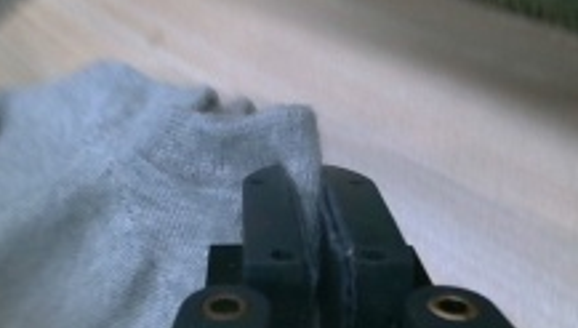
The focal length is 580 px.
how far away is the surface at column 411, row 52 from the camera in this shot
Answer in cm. The surface at column 411, row 52 lies at roughly 15.0 centimetres from the camera.
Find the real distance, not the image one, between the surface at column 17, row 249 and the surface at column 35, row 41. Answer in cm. The Euclidean distance from the surface at column 17, row 249 to the surface at column 35, row 41 measures 10.1 centimetres.
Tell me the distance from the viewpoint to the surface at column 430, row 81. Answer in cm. The surface at column 430, row 81 has a depth from the camera of 14.4 centimetres.
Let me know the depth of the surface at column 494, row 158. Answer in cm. From the viewpoint of this photo, the surface at column 494, row 158 is 12.9 centimetres away.
